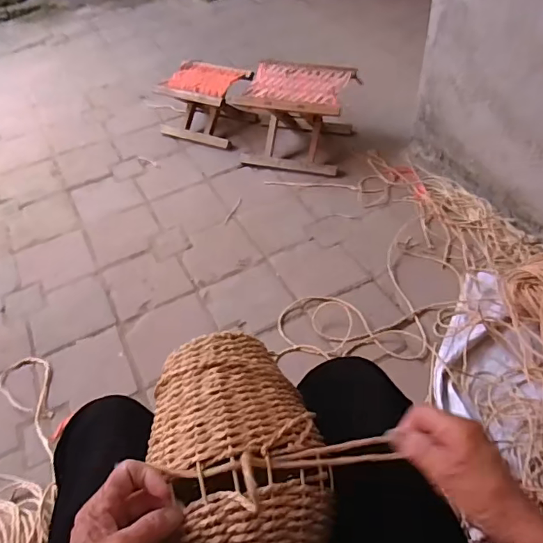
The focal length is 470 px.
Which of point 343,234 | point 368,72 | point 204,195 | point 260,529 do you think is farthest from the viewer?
point 368,72

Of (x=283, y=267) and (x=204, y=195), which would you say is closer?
(x=283, y=267)

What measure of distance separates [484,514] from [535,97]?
42.44 inches

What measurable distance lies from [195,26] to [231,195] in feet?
4.559

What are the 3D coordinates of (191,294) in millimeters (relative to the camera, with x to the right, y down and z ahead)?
(-205, 59, 1207)

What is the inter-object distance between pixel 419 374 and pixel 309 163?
77.9cm

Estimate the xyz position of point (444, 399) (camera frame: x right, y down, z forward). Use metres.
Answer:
(0.357, 0.264, 0.976)

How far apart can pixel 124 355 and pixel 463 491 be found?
2.823 ft

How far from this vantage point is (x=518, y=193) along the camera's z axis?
1298mm

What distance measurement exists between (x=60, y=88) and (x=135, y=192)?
1.077 meters

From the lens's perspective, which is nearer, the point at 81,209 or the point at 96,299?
the point at 96,299

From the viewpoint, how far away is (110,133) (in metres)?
1.785

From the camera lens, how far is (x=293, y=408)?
1.492 feet

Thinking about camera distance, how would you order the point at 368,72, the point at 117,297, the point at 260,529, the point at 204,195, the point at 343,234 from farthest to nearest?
the point at 368,72, the point at 204,195, the point at 343,234, the point at 117,297, the point at 260,529

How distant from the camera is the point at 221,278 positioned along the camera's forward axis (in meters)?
1.240

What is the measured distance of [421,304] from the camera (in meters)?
1.168

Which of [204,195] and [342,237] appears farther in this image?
[204,195]

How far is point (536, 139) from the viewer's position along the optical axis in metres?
1.168

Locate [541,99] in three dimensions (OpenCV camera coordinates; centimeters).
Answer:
(63.6, -40.4, 111.3)

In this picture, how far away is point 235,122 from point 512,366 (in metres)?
1.259

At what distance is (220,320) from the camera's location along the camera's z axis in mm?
1149

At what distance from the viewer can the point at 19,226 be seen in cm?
145.7

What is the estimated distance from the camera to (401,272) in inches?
49.23
